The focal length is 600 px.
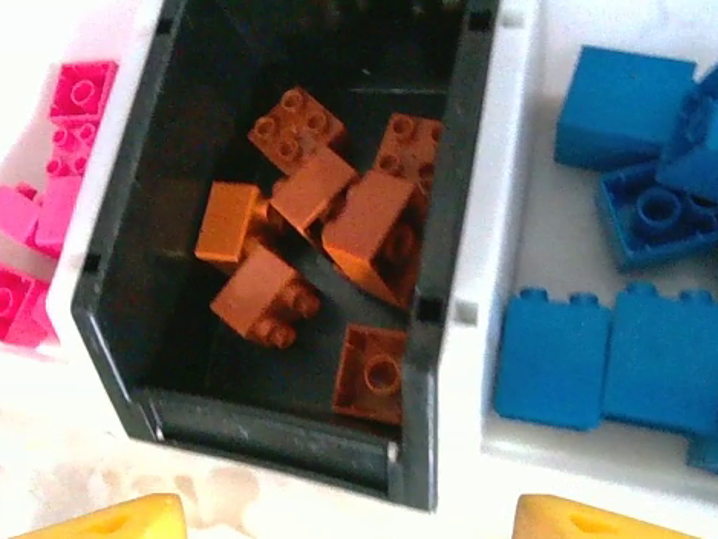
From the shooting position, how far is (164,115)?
0.695ft

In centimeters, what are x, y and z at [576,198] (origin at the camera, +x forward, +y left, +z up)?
(23.5, -8.4, 2.7)

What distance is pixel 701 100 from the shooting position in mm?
187

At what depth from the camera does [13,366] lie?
0.769 feet

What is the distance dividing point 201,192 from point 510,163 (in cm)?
12.6

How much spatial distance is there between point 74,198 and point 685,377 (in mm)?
249

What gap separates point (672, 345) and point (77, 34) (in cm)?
27.6

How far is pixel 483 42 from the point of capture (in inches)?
7.08

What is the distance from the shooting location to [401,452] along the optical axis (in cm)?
17.9

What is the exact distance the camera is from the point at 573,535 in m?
0.074

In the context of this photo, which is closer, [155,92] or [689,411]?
[689,411]

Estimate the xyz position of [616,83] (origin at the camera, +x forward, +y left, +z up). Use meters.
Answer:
(0.211, -0.089, 0.064)

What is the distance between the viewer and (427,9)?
21.5 cm

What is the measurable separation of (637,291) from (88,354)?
0.183m

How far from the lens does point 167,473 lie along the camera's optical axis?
0.251 m

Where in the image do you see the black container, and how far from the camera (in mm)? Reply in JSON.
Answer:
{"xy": [456, 153], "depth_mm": 172}

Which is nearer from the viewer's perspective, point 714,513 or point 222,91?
point 714,513

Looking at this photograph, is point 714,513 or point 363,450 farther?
point 363,450
